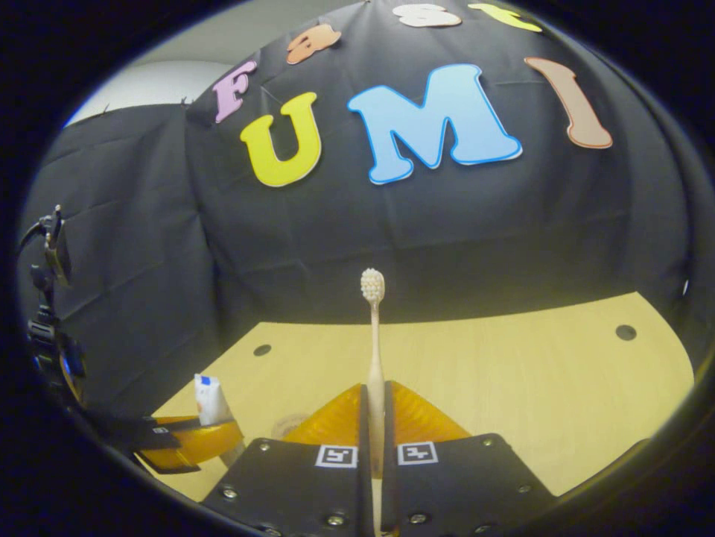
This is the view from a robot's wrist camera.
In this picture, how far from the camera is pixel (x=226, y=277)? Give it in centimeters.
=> 90.3
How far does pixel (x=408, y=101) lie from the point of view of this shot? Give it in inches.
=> 16.6
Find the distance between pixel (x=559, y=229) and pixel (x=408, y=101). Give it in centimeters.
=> 47.7
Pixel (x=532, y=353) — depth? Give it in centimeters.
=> 31.4
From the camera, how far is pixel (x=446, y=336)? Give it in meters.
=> 0.452
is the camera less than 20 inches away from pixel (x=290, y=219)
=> no
